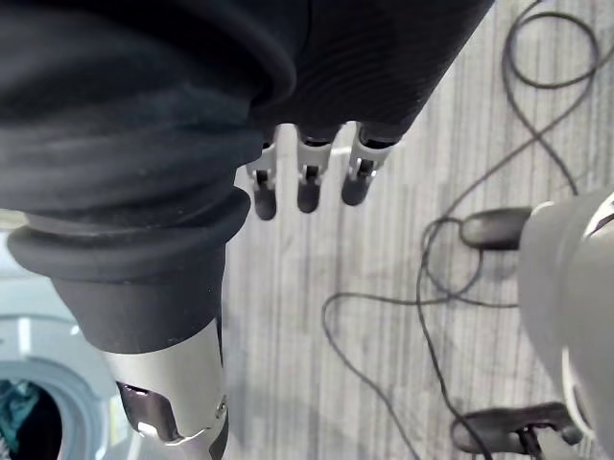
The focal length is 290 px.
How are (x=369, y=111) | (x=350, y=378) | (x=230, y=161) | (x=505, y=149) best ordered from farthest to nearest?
(x=350, y=378), (x=505, y=149), (x=369, y=111), (x=230, y=161)

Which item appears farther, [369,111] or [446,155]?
[446,155]

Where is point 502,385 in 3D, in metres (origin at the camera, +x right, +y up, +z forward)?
(0.362, -0.258, 0.517)

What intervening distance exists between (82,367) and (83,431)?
11.7cm

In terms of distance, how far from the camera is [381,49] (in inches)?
2.79

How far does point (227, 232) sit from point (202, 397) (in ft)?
0.141

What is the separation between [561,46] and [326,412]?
2.671 ft

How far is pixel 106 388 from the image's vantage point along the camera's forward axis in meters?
0.514

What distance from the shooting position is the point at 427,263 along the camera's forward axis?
0.561m

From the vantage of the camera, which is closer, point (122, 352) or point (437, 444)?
point (122, 352)

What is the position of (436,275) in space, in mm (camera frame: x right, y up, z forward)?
(261, -66, 556)

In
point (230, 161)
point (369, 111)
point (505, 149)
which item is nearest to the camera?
point (230, 161)

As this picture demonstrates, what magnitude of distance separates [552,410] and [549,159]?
0.419 m

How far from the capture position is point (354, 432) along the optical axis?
2.058 feet

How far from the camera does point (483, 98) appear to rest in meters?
0.511

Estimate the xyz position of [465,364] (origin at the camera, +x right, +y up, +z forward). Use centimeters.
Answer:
(30.9, -22.9, 54.0)

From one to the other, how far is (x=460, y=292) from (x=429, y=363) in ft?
0.500

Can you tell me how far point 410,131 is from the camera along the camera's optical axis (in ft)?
1.844

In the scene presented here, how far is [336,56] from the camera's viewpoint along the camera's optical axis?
0.232 feet

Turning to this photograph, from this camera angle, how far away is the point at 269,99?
6.6cm

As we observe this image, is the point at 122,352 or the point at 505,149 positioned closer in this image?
the point at 122,352

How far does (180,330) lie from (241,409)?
2.651 ft

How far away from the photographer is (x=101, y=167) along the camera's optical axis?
0.144 ft
